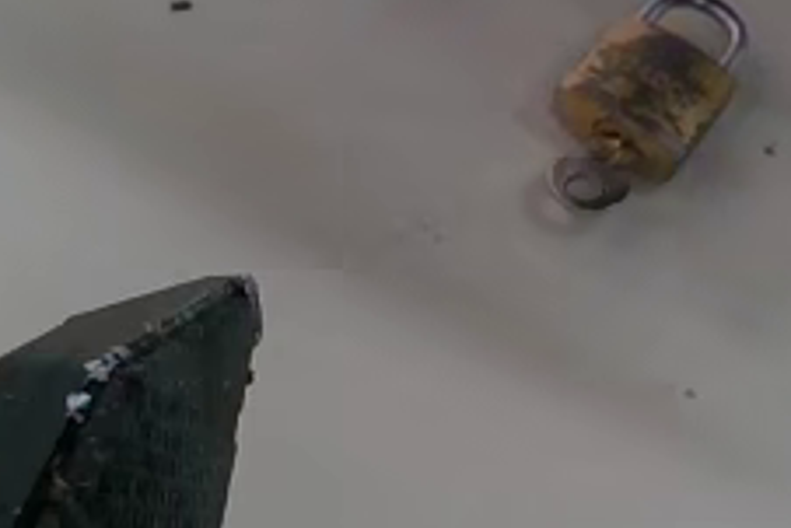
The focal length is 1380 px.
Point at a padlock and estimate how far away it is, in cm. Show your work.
Pixel: (649, 92)
Edges: (593, 53), (695, 147)
Size in pixels = √((695 − 593)² + (147 − 53)²) = 139 px
Real size ≈ 2.2 cm
Distance from the camera = focal length × real size ÷ size in pixels = 1380 × 2.2 ÷ 139 = 21.8 cm
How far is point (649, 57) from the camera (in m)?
0.221
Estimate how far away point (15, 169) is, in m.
0.192
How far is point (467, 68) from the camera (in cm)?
22.3
